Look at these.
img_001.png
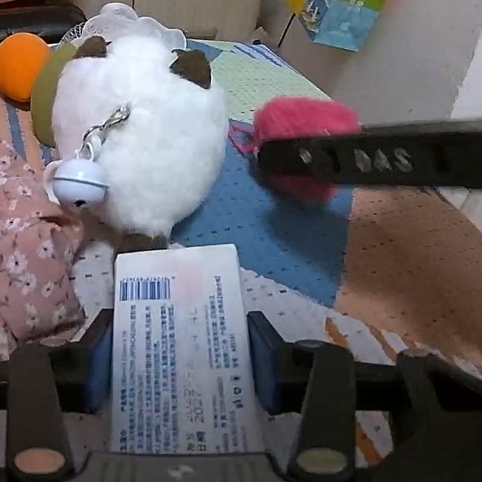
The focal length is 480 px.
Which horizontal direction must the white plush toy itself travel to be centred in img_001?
right
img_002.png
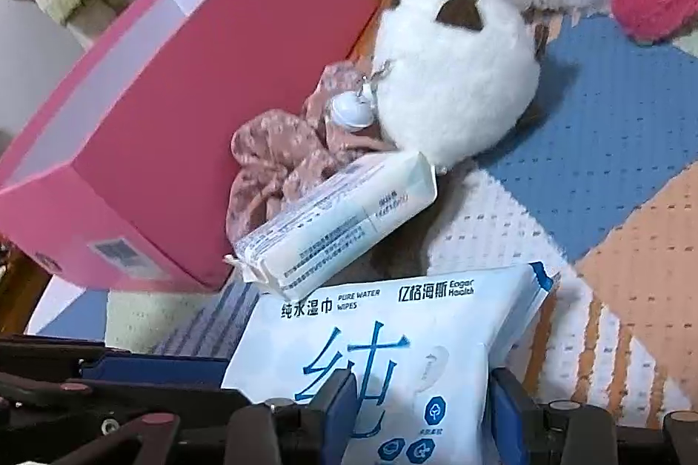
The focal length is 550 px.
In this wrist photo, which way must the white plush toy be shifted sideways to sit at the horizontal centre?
left
